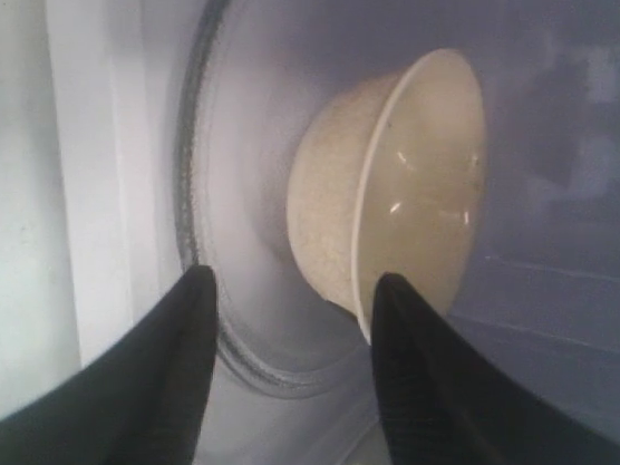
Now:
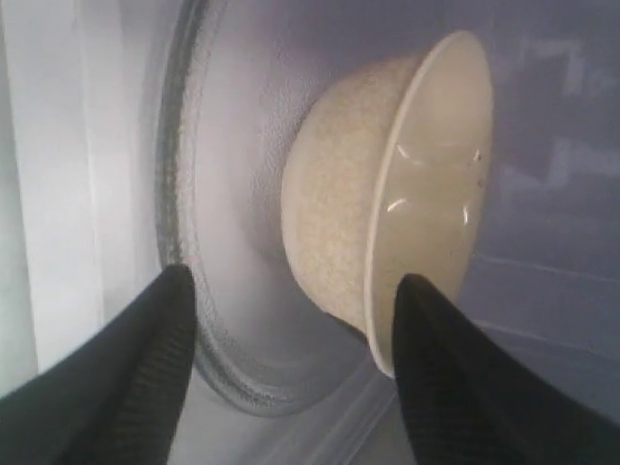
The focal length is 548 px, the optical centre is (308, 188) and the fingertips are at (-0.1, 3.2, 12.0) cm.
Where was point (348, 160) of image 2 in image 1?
[338, 163]
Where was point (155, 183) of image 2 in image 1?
[174, 186]
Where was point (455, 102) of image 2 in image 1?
[446, 111]
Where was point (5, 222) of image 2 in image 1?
[52, 221]
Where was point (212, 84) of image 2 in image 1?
[223, 101]
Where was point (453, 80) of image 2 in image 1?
[441, 92]
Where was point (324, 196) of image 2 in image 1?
[318, 195]
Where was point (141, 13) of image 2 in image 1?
[160, 42]
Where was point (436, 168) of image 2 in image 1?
[432, 173]
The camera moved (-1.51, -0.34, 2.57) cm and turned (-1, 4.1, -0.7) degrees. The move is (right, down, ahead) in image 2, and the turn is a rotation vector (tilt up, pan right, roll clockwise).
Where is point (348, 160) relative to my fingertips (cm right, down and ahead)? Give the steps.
In image 1: (338, 163)
Lens distortion: small
With the camera's turn undone = (338, 163) rotated by (1, -4.1, 0.7) degrees = (299, 154)
Disparity in x = 299 - 348 = -49 px
Pixels from centre = 299 - 308 = -9 px
Depth = (focal length · move right - pixels from centre · move ahead) / disparity = (548 · (-1.51) - (-9) · 2.57) / (-49) = (-827.48 - (-23.13)) / (-49) = -804.35 / (-49) = 16.4 cm
Right of the camera = (x - centre x) · depth / focal length = (348 - 308) · 16.4 / 548 = 1.2 cm
Down from the camera = (y - centre y) · depth / focal length = (160 - 188) · 16.4 / 548 = -0.8 cm
Offset = (right, down, depth) - fingertips = (1.2, -0.8, 16.4) - (-0.1, 3.2, 12.0) = (1.3, -4.0, 4.4) cm
Would the fingertips close on that exact spot? no
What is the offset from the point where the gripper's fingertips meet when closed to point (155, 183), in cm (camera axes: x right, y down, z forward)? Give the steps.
In image 1: (174, 186)
Lens distortion: small
With the camera's turn undone = (174, 186) rotated by (1, -4.1, 0.7) degrees = (132, 174)
Disparity in x = 132 - 155 = -23 px
Pixels from centre = 132 - 308 = -176 px
Depth = (focal length · move right - pixels from centre · move ahead) / disparity = (548 · (-1.51) - (-176) · 2.57) / (-23) = (-827.48 - (-452.32)) / (-23) = -375.16 / (-23) = 16.3 cm
Right of the camera = (x - centre x) · depth / focal length = (155 - 308) · 16.3 / 548 = -4.6 cm
Down from the camera = (y - centre y) · depth / focal length = (183 - 188) · 16.3 / 548 = -0.1 cm
Offset = (right, down, depth) - fingertips = (-4.6, -0.1, 16.3) - (-0.1, 3.2, 12.0) = (-4.5, -3.3, 4.3) cm
Would the fingertips close on that exact spot? no
